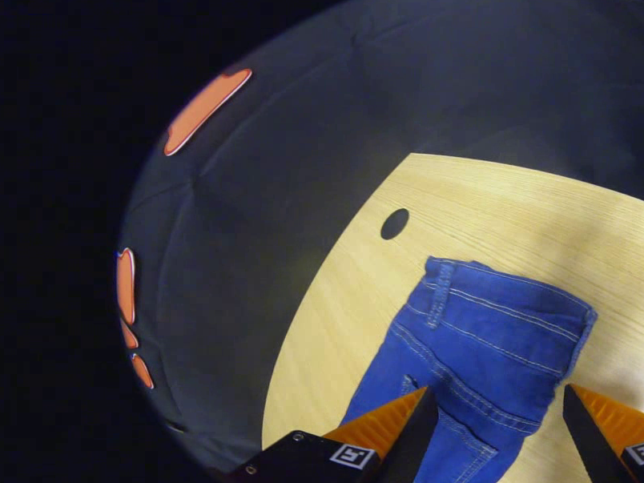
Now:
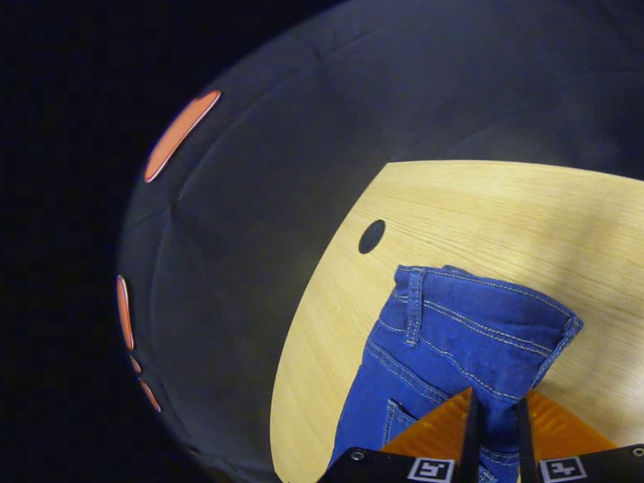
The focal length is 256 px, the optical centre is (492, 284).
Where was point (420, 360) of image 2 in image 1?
[439, 341]
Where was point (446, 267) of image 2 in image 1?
[473, 262]
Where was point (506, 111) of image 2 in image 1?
[531, 114]
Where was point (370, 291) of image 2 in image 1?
[392, 275]
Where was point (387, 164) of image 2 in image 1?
[410, 155]
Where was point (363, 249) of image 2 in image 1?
[385, 235]
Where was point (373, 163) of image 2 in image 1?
[397, 152]
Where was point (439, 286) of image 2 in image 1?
[468, 277]
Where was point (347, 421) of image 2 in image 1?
[361, 395]
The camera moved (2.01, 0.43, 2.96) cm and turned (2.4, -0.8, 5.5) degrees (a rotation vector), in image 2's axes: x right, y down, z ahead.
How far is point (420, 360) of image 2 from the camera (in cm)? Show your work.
Match in image 1: (439, 341)
Lens distortion: too large to triangulate
Depth by eye ≈ 17.9 cm
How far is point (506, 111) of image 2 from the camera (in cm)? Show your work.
Match in image 1: (531, 114)
Lens distortion: too large to triangulate
Depth by eye ≈ 40.8 cm
